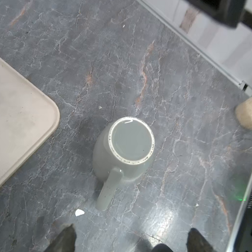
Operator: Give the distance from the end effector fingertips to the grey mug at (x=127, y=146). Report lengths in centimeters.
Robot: 9.2cm
